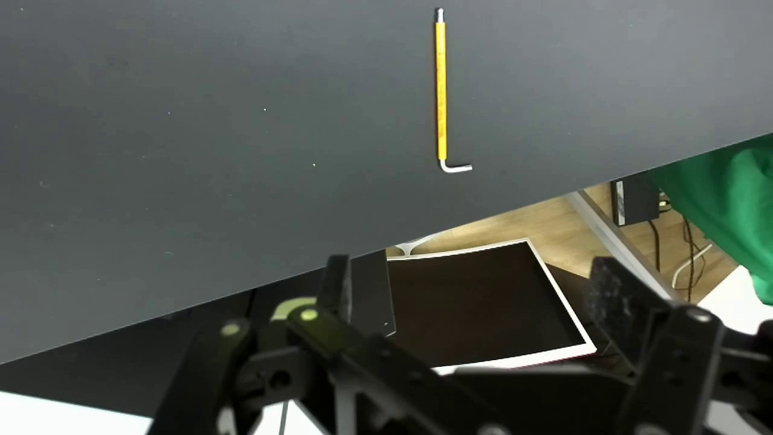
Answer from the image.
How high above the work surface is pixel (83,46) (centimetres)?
0.0 cm.
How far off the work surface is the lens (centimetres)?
42.0 cm.
